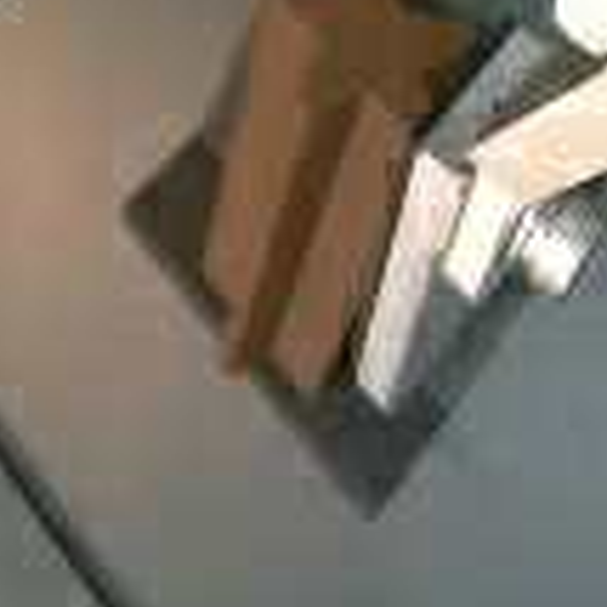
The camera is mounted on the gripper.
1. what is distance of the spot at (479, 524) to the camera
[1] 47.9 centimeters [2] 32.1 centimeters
[2]
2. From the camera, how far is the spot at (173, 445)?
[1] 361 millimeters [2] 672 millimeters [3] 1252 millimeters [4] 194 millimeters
[1]
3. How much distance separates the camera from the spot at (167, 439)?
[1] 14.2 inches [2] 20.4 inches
[1]
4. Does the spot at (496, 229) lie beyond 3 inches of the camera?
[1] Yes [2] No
[1]
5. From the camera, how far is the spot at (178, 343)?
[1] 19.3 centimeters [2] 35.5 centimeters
[2]
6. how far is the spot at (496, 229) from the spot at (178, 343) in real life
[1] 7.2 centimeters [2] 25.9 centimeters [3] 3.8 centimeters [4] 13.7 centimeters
[2]
